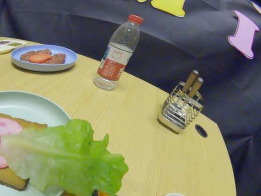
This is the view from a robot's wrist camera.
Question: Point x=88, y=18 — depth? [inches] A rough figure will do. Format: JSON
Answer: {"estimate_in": 23}

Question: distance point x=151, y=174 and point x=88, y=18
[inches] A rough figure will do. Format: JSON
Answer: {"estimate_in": 28}

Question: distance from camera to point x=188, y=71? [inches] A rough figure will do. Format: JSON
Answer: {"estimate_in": 26}

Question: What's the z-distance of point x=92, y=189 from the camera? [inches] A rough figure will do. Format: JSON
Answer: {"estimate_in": 4}

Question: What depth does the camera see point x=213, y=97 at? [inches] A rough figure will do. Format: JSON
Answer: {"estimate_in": 27}

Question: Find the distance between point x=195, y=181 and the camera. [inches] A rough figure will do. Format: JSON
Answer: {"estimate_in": 9}

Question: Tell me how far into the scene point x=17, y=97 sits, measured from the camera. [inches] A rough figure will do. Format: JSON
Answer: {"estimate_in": 8}

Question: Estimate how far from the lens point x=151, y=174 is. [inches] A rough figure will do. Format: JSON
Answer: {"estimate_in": 8}

